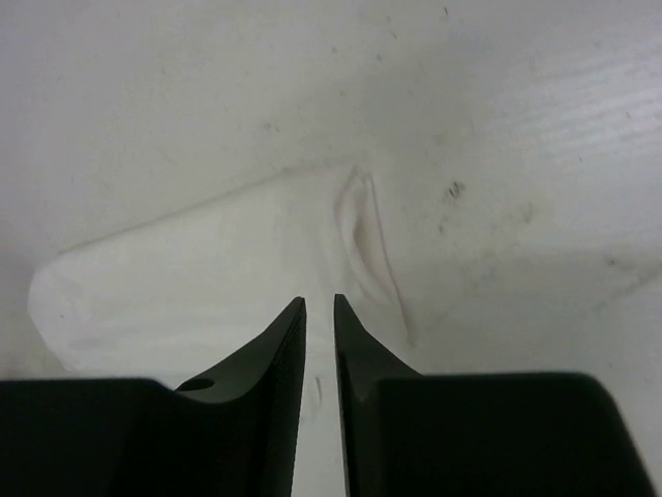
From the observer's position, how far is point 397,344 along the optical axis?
0.682ft

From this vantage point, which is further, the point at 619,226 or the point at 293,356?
the point at 619,226

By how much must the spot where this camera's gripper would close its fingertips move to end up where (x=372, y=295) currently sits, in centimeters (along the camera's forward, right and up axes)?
(6.3, 2.6, -0.3)

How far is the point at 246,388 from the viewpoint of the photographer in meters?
0.070

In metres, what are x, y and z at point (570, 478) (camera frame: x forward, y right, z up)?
(0.029, 0.017, -0.016)

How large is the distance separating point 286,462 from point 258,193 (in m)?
0.179

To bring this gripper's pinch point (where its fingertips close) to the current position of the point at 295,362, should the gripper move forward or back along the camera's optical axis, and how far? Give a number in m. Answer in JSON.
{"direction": "back", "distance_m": 0.041}

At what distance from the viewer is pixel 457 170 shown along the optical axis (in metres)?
0.183

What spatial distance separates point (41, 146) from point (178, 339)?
9.49 inches

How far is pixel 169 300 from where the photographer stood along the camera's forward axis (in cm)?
29.8

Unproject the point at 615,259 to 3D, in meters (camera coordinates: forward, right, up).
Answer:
(0.156, 0.110, -0.003)

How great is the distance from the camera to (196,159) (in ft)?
0.887

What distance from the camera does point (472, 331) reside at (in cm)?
18.7

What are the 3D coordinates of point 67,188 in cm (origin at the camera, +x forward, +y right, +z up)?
(36.0, -23.7, 5.6)

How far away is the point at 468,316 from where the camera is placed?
188 mm

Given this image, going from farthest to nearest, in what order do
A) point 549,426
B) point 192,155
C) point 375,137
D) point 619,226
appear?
point 192,155 > point 375,137 > point 619,226 > point 549,426

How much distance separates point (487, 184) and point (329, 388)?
0.457ft

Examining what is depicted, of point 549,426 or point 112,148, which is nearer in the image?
point 549,426

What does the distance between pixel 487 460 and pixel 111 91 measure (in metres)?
0.364

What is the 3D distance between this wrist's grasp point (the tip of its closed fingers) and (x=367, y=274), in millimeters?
68

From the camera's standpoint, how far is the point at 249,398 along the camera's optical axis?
0.206ft

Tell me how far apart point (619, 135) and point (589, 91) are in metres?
0.020

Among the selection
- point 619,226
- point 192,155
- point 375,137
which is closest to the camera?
point 619,226

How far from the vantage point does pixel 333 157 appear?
216mm

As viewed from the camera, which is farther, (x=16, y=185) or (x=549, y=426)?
(x=16, y=185)

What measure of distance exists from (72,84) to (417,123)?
0.309m

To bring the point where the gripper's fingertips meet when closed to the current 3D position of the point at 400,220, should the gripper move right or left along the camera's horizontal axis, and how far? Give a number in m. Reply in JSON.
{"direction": "right", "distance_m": 0.038}
